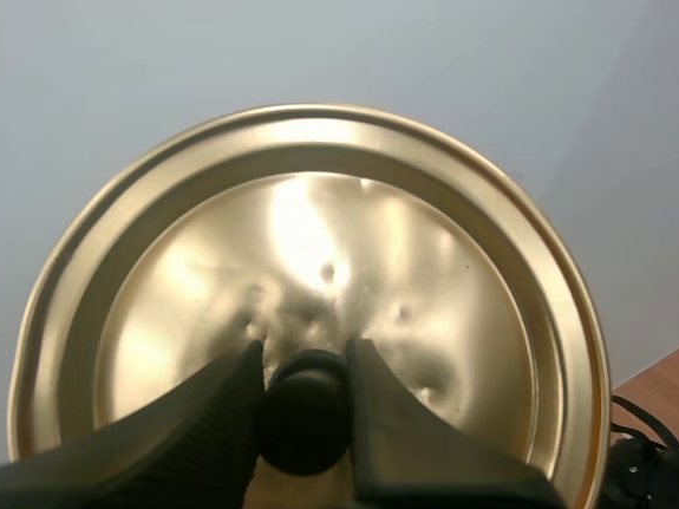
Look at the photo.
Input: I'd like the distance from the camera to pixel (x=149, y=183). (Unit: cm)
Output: roughly 13.8 cm
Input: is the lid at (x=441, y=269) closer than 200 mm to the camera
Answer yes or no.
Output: yes
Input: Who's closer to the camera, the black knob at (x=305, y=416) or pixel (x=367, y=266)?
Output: the black knob at (x=305, y=416)
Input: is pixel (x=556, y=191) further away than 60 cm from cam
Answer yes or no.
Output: no
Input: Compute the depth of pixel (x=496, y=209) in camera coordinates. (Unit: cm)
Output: roughly 13.3 cm
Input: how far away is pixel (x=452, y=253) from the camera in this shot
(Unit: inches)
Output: roughly 5.6 in
